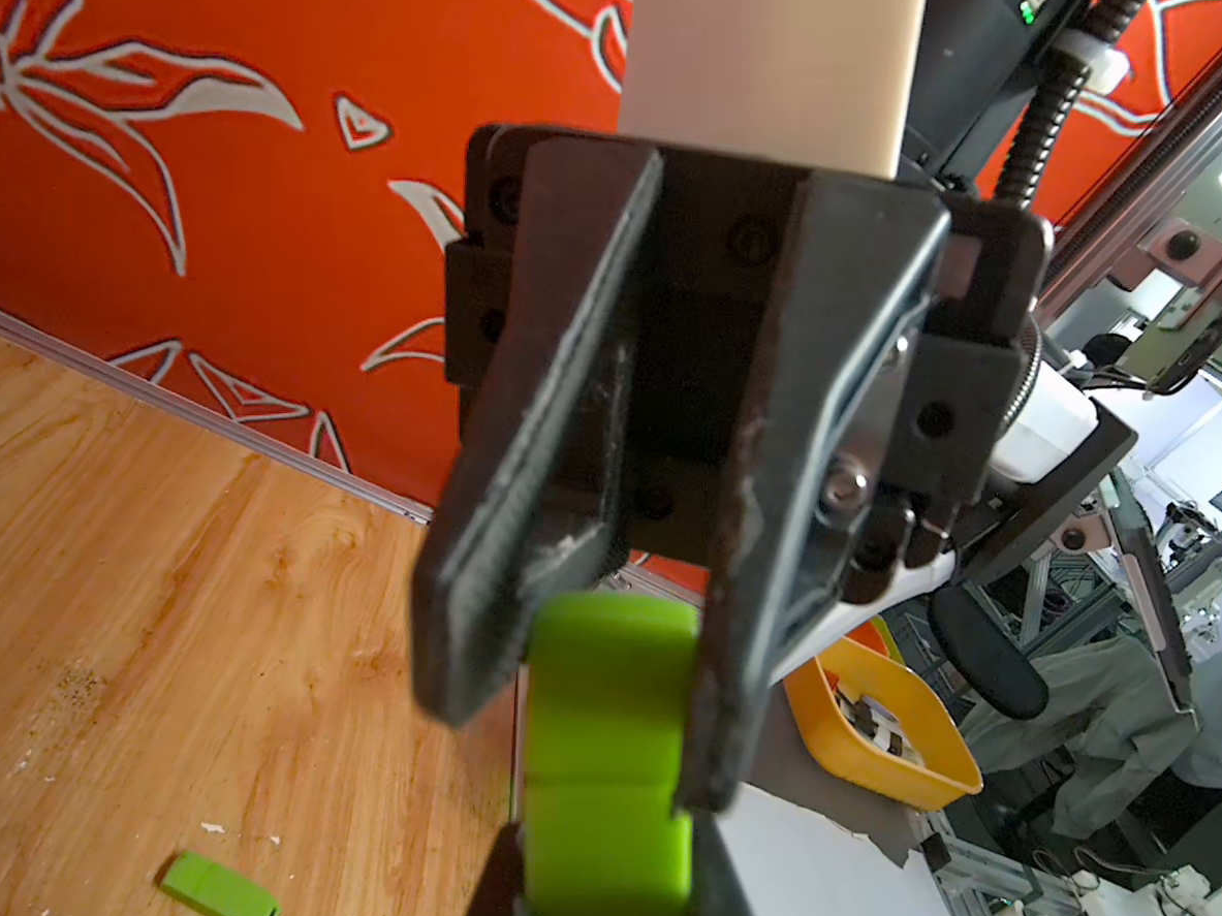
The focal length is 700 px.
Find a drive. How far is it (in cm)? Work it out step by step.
Pixel: (608, 830)
Endpoints: (523, 844), (691, 848)
Span in pixels = sqrt((691 - 523)^2 + (848 - 844)^2) = 168 px
Physical span ≈ 1.9 cm
Depth = focal length * physical span / span in pixels = 700 * 1.9 / 168 = 7.9 cm
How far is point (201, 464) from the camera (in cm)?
54.7
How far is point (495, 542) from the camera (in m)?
0.08
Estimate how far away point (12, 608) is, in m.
0.40
